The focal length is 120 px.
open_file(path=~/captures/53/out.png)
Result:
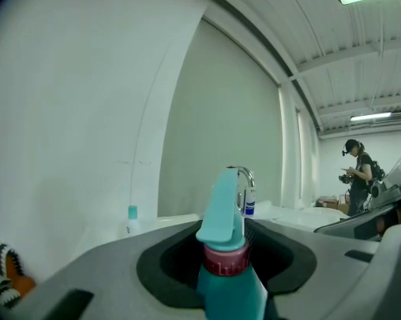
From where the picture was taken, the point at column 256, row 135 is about 42.1 inches away.
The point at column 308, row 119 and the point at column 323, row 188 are 82.2 inches apart.
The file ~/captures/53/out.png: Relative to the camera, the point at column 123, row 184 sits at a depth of 14.6 inches.
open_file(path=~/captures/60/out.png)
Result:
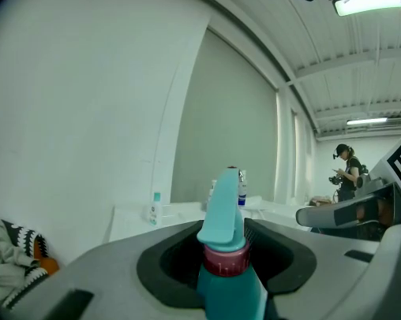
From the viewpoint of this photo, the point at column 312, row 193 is 99.9 inches away.
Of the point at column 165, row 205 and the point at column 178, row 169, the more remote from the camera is the point at column 178, row 169.
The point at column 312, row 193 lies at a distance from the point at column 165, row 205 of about 160.7 inches.
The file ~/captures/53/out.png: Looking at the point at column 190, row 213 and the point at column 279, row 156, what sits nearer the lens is the point at column 190, row 213.
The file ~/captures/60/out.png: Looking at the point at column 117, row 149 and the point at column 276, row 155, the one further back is the point at column 276, row 155.
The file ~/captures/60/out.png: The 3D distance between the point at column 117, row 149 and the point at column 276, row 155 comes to 70.9 inches.
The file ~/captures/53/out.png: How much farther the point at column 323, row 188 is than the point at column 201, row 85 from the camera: 61.7 inches.
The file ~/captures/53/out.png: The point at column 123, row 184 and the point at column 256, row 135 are 43.9 inches apart.
